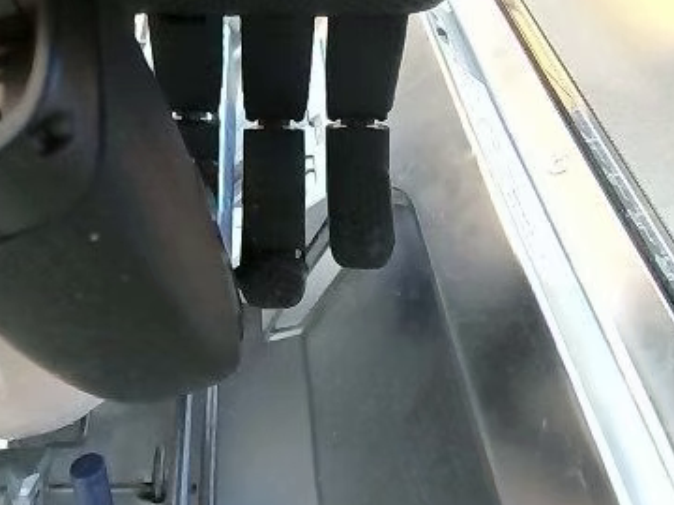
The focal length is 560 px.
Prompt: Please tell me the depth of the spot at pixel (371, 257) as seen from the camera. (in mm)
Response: 145 mm.

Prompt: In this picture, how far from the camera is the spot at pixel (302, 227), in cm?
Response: 13.4 cm.

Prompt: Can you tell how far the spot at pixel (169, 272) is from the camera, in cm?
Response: 6.5 cm.

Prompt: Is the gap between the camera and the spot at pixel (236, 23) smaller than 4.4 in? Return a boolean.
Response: False

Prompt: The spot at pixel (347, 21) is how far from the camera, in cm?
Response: 12.0 cm.

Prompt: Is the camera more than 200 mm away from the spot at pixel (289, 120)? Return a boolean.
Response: False

